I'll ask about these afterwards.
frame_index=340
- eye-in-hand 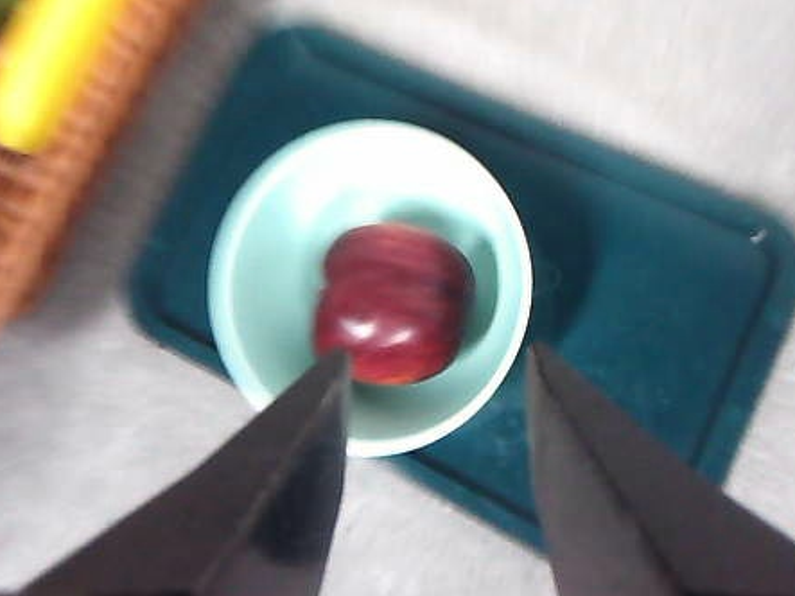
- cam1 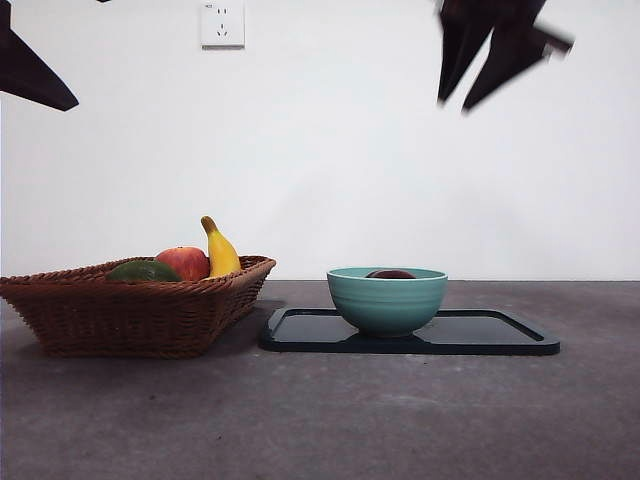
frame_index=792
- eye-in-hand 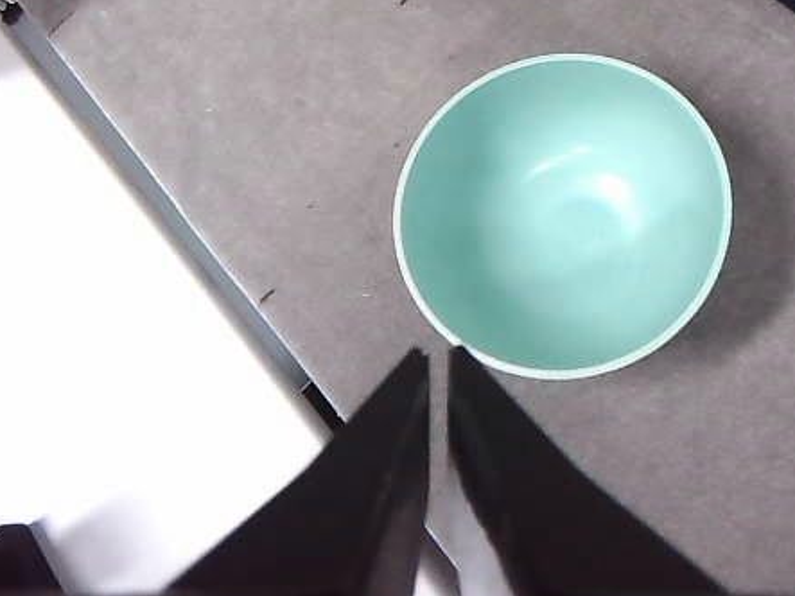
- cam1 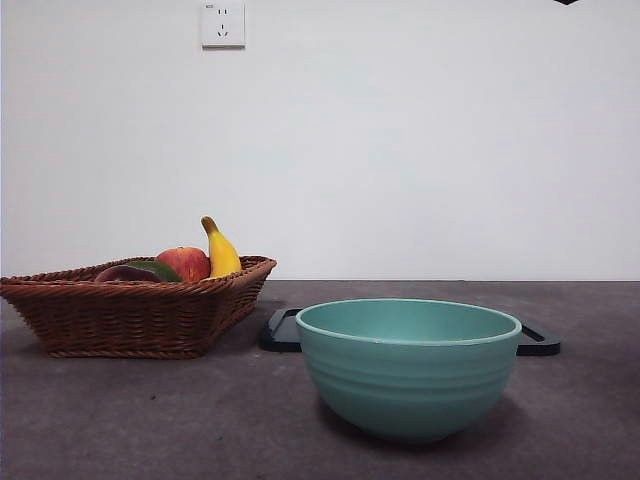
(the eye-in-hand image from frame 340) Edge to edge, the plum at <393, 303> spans 0.057 m.
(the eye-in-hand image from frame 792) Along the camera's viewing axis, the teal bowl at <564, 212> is 0.338 m out.
